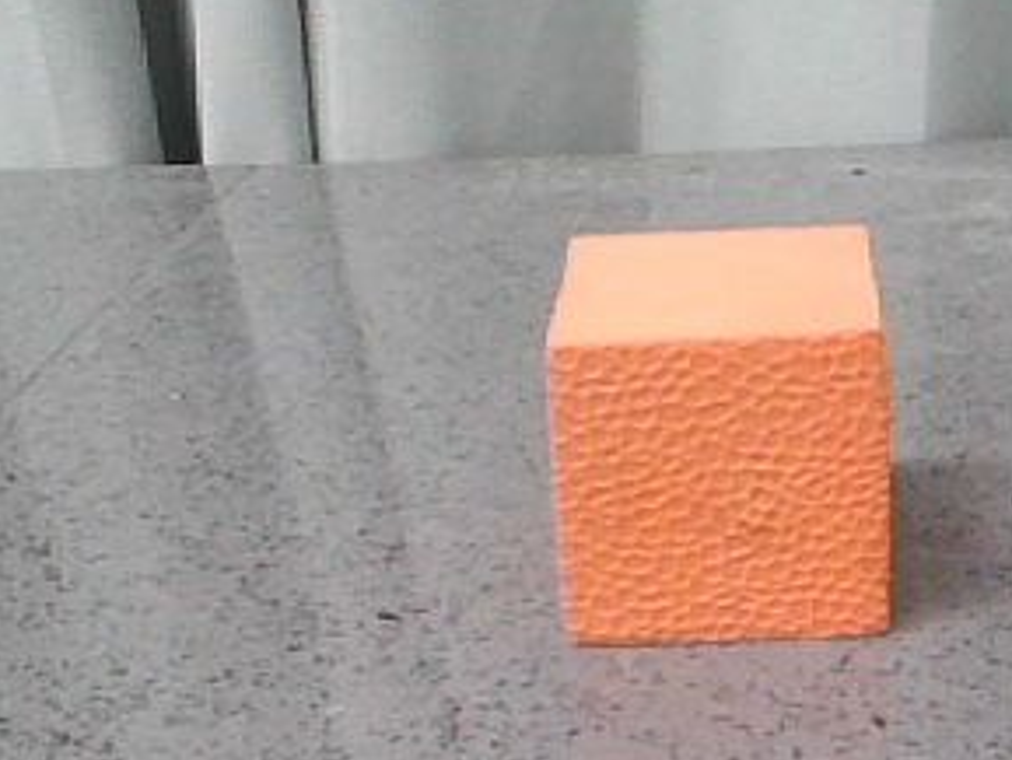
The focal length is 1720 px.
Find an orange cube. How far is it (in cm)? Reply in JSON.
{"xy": [712, 355], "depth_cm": 29.3}
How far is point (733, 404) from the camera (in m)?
0.296
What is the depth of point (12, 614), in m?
0.344
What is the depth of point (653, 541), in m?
0.310
